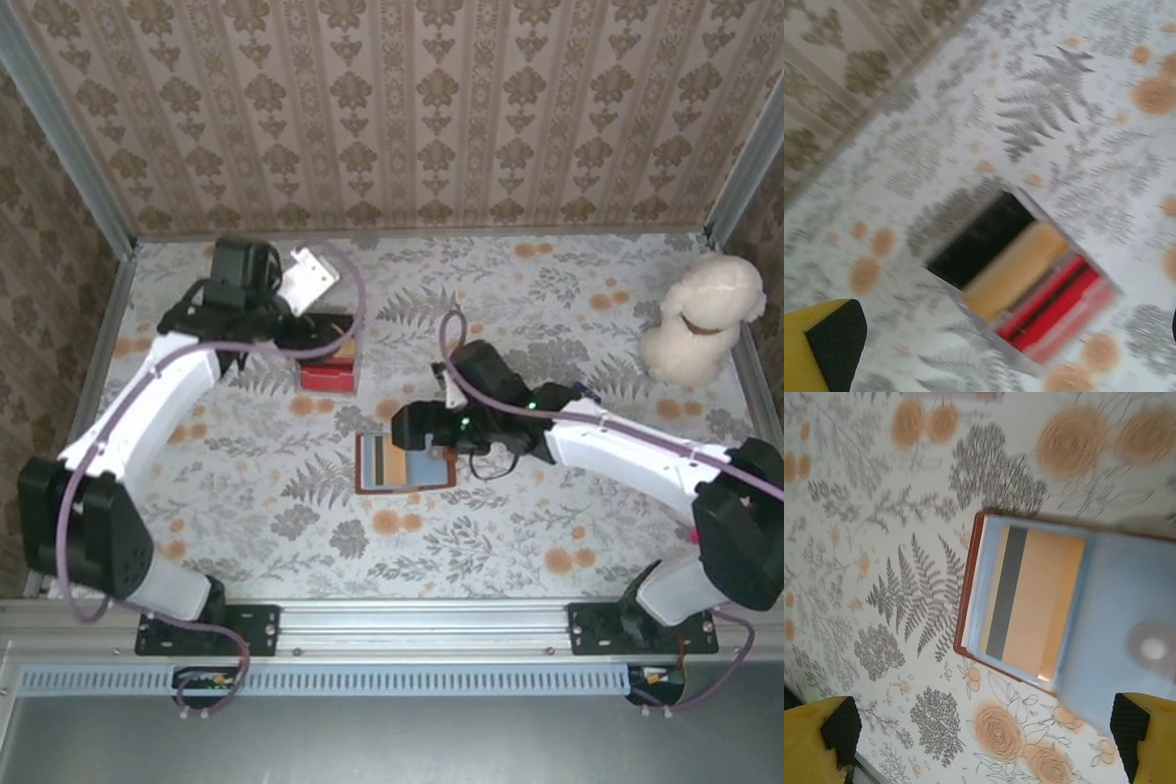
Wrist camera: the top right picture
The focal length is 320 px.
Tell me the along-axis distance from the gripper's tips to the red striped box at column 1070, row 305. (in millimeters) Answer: Something like 119 mm.
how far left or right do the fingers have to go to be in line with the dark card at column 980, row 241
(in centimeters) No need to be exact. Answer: About 3 cm left.
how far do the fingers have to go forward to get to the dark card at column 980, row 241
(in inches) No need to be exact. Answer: About 6 in.
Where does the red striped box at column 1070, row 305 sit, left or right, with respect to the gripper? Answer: Right.
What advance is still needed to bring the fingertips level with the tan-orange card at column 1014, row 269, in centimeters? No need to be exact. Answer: Roughly 13 cm.
